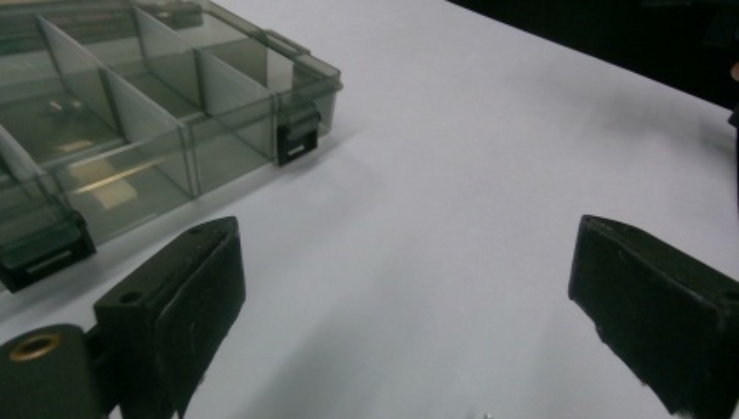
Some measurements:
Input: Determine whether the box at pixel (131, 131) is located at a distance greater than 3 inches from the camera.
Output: yes
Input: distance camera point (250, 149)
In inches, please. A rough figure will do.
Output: 7
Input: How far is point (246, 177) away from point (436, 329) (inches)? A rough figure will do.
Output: 5
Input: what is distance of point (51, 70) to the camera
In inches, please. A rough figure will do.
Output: 8
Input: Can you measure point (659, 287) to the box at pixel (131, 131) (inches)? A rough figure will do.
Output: 9
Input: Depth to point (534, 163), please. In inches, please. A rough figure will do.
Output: 10
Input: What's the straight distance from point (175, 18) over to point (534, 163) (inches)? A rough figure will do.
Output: 10
